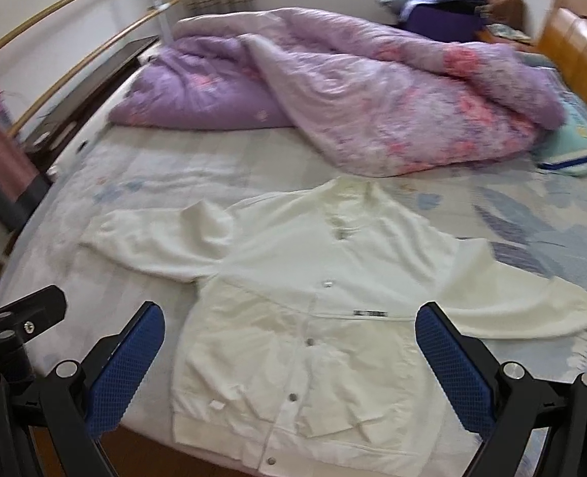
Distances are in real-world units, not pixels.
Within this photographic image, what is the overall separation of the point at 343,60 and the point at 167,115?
0.639 metres

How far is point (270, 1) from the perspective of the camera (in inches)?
97.81

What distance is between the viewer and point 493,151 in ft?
2.356

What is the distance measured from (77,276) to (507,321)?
1066mm

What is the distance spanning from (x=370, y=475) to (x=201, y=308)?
47.3 cm

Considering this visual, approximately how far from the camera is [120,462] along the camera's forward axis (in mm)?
817

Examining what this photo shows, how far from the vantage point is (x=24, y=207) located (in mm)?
1208

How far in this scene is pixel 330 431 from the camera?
1.542 ft

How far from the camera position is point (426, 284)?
612mm

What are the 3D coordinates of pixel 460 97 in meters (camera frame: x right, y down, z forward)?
(0.475, -0.388, 0.723)

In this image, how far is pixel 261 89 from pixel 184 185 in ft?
1.355

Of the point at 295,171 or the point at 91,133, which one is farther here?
the point at 91,133

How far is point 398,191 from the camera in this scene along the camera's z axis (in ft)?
2.519

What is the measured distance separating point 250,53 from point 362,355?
1.070 meters

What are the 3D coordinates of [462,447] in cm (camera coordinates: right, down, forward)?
(31.4, 39.5, 42.1)

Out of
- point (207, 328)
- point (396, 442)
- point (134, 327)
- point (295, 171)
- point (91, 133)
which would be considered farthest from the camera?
point (91, 133)

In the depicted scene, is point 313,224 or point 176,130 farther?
point 176,130

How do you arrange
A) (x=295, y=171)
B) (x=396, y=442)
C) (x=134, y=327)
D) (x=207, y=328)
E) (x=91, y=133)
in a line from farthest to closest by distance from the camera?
(x=91, y=133) > (x=295, y=171) > (x=207, y=328) > (x=396, y=442) > (x=134, y=327)

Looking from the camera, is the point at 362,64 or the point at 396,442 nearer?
the point at 396,442

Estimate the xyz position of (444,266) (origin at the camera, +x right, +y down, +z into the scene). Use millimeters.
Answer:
(333, 66, 630)

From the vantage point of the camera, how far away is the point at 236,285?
643 millimetres

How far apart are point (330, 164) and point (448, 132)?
1.117 feet

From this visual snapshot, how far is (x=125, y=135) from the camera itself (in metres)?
1.025
